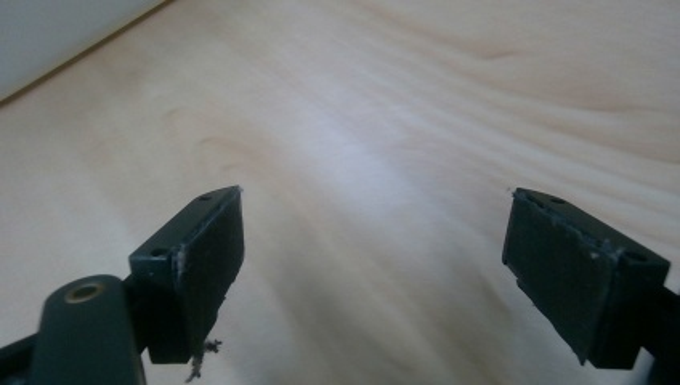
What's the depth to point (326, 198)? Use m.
0.14 metres
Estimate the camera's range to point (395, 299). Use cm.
11 centimetres
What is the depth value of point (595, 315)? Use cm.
7 centimetres
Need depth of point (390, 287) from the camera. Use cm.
12 centimetres
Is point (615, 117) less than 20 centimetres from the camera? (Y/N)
Y
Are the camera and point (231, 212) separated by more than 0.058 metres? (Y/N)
Y
